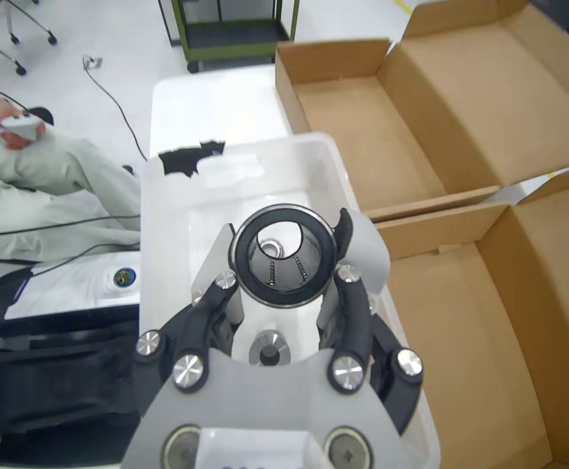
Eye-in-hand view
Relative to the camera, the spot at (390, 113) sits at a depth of 362 mm.
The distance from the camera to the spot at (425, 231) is 230 mm.
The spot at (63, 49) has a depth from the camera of 1379 mm.
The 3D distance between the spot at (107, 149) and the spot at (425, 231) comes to 1379 mm.
